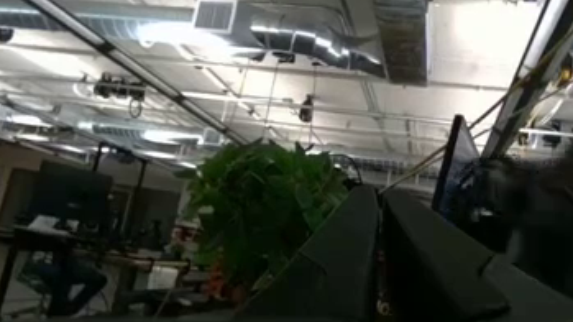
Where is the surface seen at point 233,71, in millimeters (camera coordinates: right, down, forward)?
(-435, -760, 4497)

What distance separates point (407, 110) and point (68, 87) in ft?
10.007

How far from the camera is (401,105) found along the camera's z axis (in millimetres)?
4343

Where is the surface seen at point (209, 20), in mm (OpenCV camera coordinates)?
(-459, -847, 3188)

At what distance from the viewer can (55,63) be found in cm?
476.9

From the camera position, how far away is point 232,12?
3.153 meters

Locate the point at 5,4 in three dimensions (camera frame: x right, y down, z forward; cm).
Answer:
(-189.2, -106.7, 367.1)

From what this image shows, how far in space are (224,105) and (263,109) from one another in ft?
1.199

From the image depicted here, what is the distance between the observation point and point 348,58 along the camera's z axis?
3.255 meters

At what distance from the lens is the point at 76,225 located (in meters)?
3.952

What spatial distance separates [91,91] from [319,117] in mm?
2079

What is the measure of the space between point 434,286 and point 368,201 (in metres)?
0.030

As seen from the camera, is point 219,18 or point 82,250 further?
point 82,250

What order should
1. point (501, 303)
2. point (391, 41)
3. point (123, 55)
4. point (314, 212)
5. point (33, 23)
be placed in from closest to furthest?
1. point (501, 303)
2. point (314, 212)
3. point (391, 41)
4. point (33, 23)
5. point (123, 55)

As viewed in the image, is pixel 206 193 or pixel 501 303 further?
pixel 206 193

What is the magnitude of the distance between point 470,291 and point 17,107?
554.5 cm

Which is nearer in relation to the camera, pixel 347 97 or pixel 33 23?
pixel 33 23

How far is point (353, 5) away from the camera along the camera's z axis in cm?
313.4

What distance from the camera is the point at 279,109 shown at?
4700mm

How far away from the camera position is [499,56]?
322.7cm

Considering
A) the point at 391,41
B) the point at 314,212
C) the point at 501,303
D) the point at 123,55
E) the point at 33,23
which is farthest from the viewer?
the point at 123,55

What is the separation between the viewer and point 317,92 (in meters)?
4.448

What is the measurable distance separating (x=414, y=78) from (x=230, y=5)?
121.8 cm
